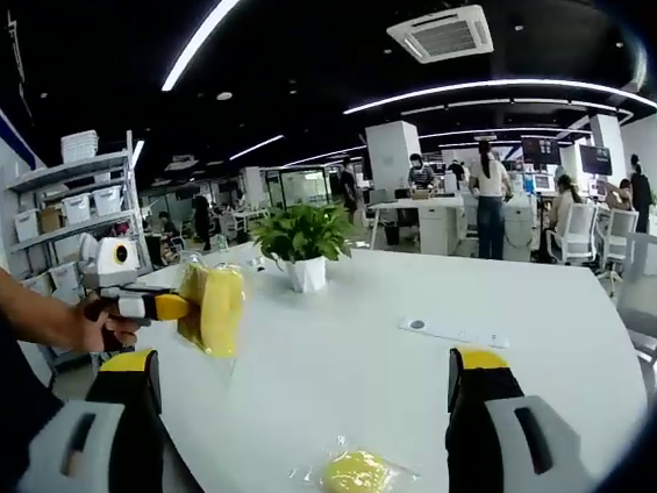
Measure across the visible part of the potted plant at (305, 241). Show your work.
True size ≈ 29.0 cm
Endpoints: (284, 261), (342, 208)
Size in the image = √((342 - 284)² + (261 - 208)²) = 79 px
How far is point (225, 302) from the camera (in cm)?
21.2
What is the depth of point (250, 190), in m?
5.671
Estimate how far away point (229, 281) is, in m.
0.215
